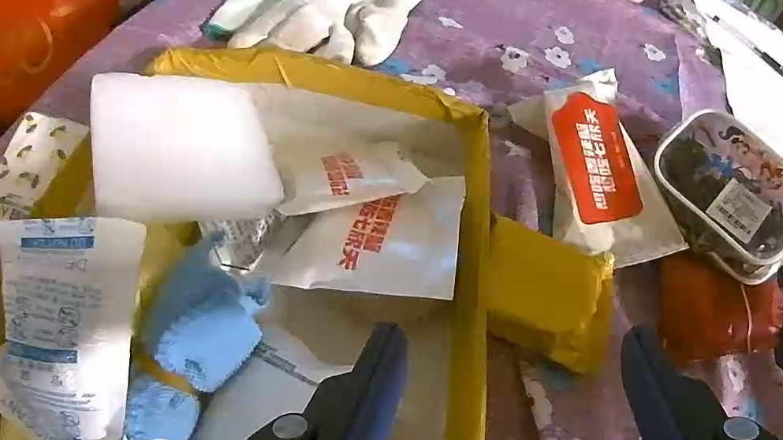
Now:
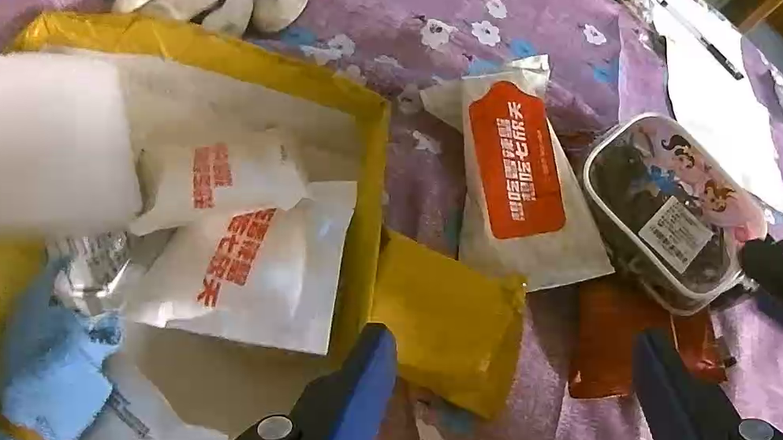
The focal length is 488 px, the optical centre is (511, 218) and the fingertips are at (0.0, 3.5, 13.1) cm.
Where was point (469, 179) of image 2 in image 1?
[557, 176]
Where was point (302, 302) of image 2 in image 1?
[429, 266]
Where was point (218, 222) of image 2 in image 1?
[350, 209]
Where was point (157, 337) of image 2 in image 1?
[302, 297]
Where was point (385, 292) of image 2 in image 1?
[494, 264]
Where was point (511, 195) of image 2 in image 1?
[594, 187]
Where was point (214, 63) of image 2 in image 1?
[330, 87]
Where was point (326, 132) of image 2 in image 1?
[432, 142]
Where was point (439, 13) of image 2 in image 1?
[515, 42]
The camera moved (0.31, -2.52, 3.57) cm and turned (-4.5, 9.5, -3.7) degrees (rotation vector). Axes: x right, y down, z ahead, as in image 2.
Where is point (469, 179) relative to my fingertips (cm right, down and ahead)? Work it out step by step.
Same point in image 1: (557, 176)
Lens distortion: small
Corrected for the turn = (557, 176) rotated by (4.5, -9.5, 3.7) degrees = (480, 138)
Disparity in y = 138 − 179 = -41 px
Pixels from centre = 138 − 218 = -80 px
Depth = (focal length × move down − pixels from centre × move ahead) / disparity = (488 × (-2.52) − (-80) × 3.57) / (-41) = (-1229.76 − (-285.6)) / (-41) = -944.16 / (-41) = 23.0 cm
Right of the camera = (x − centre x) × depth / focal length = (469 − 511) × 23.0 / 488 = -2.0 cm
Down from the camera = (y − centre y) × depth / focal length = (179 − 218) × 23.0 / 488 = -1.8 cm
From the fingertips = (right, down, depth) − fingertips = (-2.0, -1.8, 23.0) − (0.0, 3.5, 13.1) = (-2.0, -5.3, 9.9) cm
Would closing now pinch that exact spot? no
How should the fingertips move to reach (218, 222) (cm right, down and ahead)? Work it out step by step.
Same point in image 1: (350, 209)
Lens distortion: noticeable, but triangulation still works here
Corrected for the turn = (350, 209) rotated by (4.5, -9.5, 3.7) degrees = (255, 154)
Disparity in y = 154 − 222 = -68 px
Pixels from centre = 154 − 218 = -64 px
Depth = (focal length × move down − pixels from centre × move ahead) / disparity = (488 × (-2.52) − (-64) × 3.57) / (-68) = (-1229.76 − (-228.48)) / (-68) = -1001.28 / (-68) = 14.7 cm
Right of the camera ≈ -10.2 cm
Down from the camera ≈ 0.1 cm
From the fingertips = (right, down, depth) − fingertips = (-10.2, 0.1, 14.7) − (0.0, 3.5, 13.1) = (-10.2, -3.4, 1.6) cm
Would closing now pinch that exact spot? no
